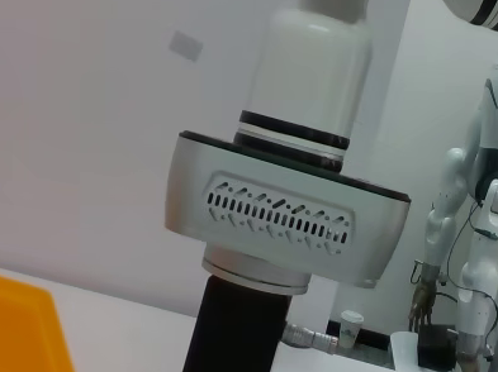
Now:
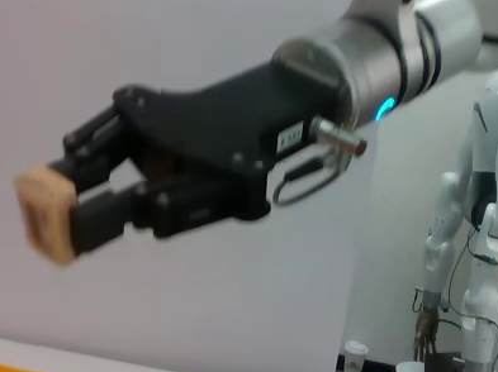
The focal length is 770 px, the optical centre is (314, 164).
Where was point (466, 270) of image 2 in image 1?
[467, 244]
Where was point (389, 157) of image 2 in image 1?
[398, 129]
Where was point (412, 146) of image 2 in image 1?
[421, 119]
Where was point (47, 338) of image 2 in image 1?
[49, 272]
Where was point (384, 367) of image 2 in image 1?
[378, 336]
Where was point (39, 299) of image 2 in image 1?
[43, 233]
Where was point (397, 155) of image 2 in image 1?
[405, 127]
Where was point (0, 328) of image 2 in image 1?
[4, 259]
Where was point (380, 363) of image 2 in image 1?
[375, 333]
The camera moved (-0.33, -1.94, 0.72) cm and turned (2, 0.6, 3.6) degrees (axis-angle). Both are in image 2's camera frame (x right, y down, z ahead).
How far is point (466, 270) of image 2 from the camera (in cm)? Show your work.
Match in image 1: (467, 244)
Lens distortion: small
Corrected for the turn = (467, 244) rotated by (-2, -0.6, -3.6) degrees = (465, 262)
Disparity in y = 262 - 270 = -8 px, too small to triangulate
Estimated depth ≈ 238.6 cm
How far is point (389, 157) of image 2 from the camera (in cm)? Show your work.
Match in image 1: (398, 129)
Lens distortion: small
Corrected for the turn = (398, 129) rotated by (-2, -0.6, -3.6) degrees = (388, 151)
Disparity in y = 151 - 157 = -6 px, too small to triangulate
Estimated depth ≈ 260.7 cm
